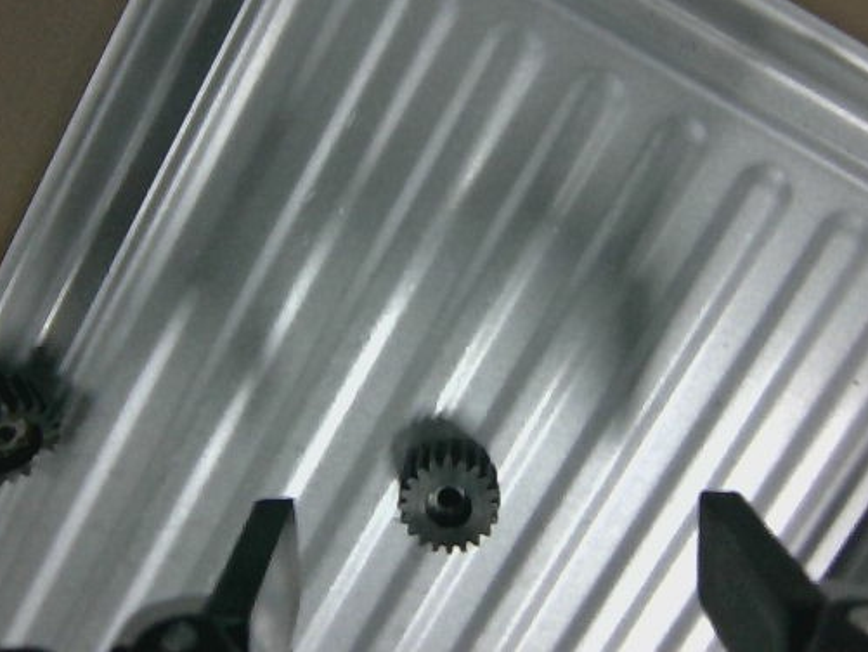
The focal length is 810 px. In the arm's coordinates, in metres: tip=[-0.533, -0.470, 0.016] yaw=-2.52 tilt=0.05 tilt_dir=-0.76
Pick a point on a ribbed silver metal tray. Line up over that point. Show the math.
Ribbed silver metal tray: pixel (570, 167)
Spot straight below the gripper: (491, 510)
Offset right in the picture ≈ 0.018 m
Offset up in the picture ≈ 0.070 m
Picture right, in the arm's axes = (cos(yaw), sin(yaw)) = (cos(-2.52), sin(-2.52)) = (-0.813, -0.582)
Picture up, in the arm's axes = (-sin(yaw), cos(yaw)) = (0.582, -0.813)
Move = offset right × picture right + offset up × picture up = 0.018 × (-0.813, -0.582) + 0.070 × (0.582, -0.813) = (0.026, -0.067) m
Target = tip + move = (-0.533, -0.470) + (0.026, -0.067) = (-0.507, -0.537) m
Length of the move = √(0.026² + (-0.067)²) = 0.072 m
Already lined up (within 0.02 m)? 0.072 ≥ 0.02, so no
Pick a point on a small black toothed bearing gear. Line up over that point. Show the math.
Small black toothed bearing gear: pixel (446, 488)
Spot straight below the gripper: (491, 510)
Offset right in the picture ≈ -0.009 m
Offset up in the picture ≈ 0.003 m
Picture right, in the arm's axes = (cos(yaw), sin(yaw)) = (cos(-2.52), sin(-2.52)) = (-0.813, -0.582)
Picture up, in the arm's axes = (-sin(yaw), cos(yaw)) = (0.582, -0.813)
Move = offset right × picture right + offset up × picture up = -0.009 × (-0.813, -0.582) + 0.003 × (0.582, -0.813) = (0.009, 0.003) m
Target = tip + move = (-0.533, -0.470) + (0.009, 0.003) = (-0.524, -0.467) m
Length of the move = √(0.009² + 0.003²) = 0.009 m
Already lined up (within 0.02 m)? 0.009 < 0.02, so yes
